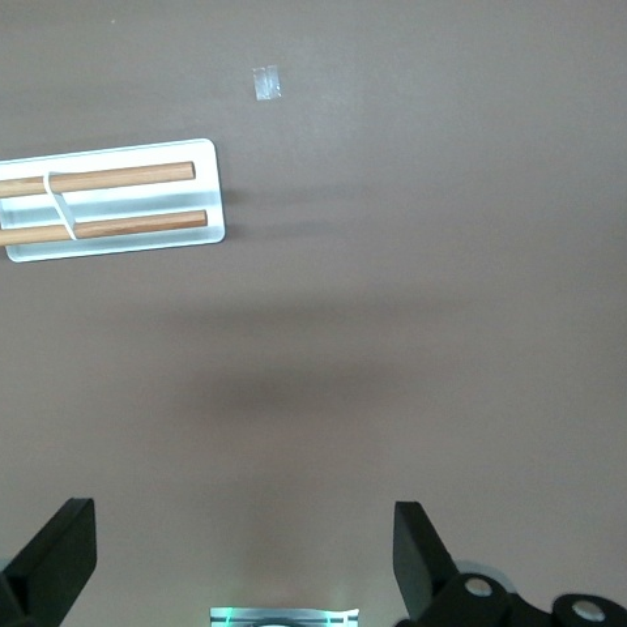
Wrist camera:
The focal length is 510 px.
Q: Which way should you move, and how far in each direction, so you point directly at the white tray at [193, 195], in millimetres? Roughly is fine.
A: 79mm left and 159mm up
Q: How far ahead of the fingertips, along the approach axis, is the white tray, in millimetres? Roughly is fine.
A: 381mm
